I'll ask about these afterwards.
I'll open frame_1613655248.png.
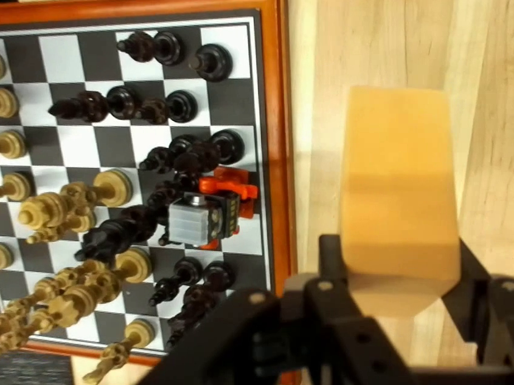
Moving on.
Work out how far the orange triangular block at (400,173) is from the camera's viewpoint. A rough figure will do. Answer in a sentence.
The orange triangular block at (400,173) sits about 6 inches away.
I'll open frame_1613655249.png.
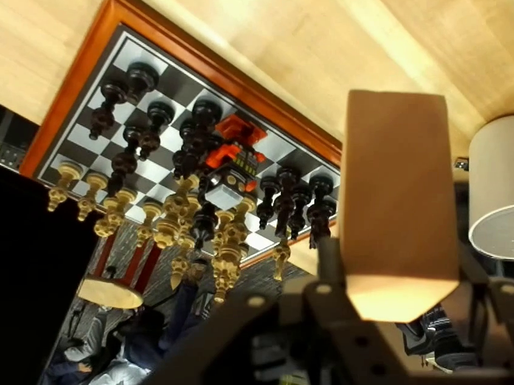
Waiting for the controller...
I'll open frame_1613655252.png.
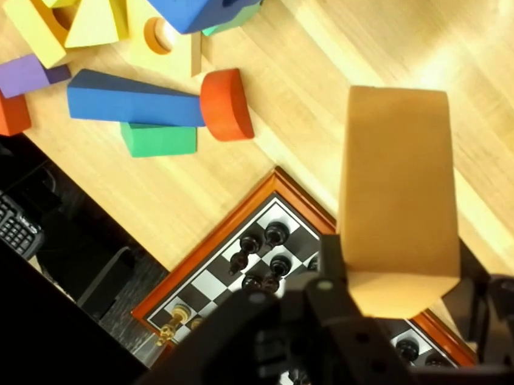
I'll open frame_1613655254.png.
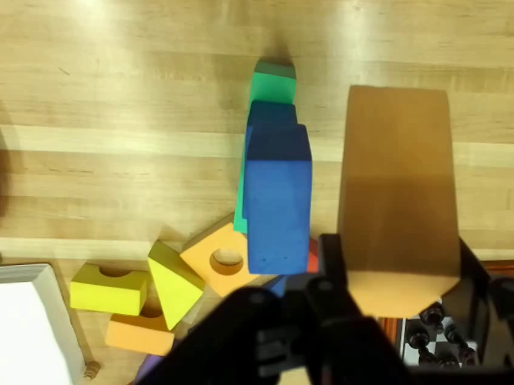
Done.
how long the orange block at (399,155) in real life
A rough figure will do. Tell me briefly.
Maybe 4 inches.
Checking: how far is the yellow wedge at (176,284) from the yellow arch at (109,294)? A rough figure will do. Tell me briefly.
Close to 3 inches.
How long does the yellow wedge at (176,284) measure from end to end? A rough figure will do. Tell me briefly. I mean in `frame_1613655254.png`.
Best guess, 3 inches.
